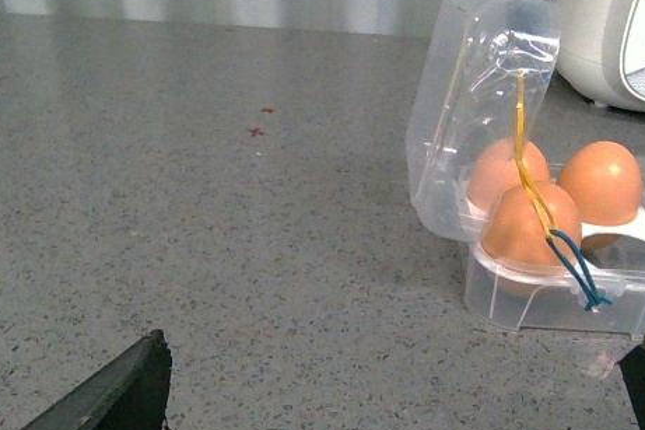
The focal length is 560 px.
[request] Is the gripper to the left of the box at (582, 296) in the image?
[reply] Yes
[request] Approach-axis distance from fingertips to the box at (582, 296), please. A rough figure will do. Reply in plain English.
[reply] The box at (582, 296) lies ahead of the gripper tips, along the gripper axis, by 11 centimeters.
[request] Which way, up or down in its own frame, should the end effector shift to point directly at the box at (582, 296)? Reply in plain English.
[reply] For pointing at the box at (582, 296), the required vertical shift in the end effector's frame is down.
